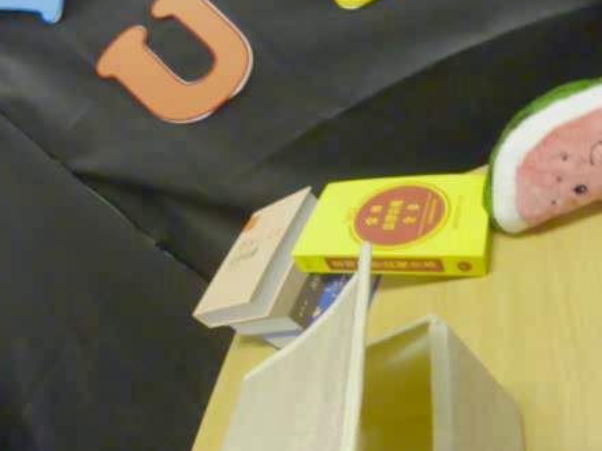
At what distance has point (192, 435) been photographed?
0.976 metres

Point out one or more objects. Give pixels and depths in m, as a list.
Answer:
- watermelon toy [593, 155]: 0.416 m
- books [339, 250]: 0.591 m
- box [469, 435]: 0.218 m

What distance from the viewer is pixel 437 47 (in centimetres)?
68.0

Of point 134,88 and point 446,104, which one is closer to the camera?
point 446,104

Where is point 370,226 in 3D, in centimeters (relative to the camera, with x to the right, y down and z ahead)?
(9.4, 0.0, 60.6)

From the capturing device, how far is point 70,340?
89.3 centimetres

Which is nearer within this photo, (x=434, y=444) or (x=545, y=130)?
(x=434, y=444)

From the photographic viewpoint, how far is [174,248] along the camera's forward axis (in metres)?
1.144

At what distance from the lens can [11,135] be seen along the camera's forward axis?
948mm

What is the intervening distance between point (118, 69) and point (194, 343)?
2.636 ft

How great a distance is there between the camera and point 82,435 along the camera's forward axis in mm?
819

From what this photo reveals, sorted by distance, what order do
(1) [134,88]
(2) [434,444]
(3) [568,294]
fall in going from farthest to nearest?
(1) [134,88] → (3) [568,294] → (2) [434,444]

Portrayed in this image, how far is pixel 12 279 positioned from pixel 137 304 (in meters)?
0.331

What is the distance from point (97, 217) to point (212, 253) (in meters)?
0.324

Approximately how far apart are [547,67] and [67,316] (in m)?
1.134

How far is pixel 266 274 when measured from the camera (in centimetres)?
64.0

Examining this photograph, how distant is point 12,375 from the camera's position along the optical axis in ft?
2.543

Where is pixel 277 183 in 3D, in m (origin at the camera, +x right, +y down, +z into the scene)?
(-0.052, -0.105, 0.953)
